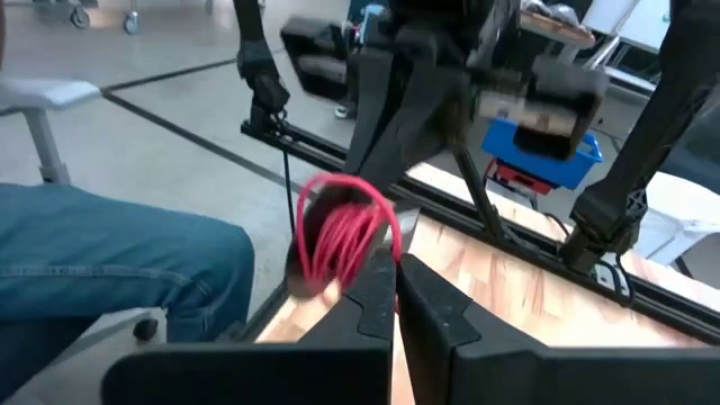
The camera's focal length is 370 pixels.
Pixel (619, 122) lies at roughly 4.2 meters from the camera.
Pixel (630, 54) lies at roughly 4.1 meters from the camera.
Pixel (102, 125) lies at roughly 1.9 meters from the camera.
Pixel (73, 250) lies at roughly 0.5 meters from the camera.
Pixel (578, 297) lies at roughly 0.6 meters from the camera.
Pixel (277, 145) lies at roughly 0.7 meters from the camera.
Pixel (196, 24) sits 3.5 meters from the camera.
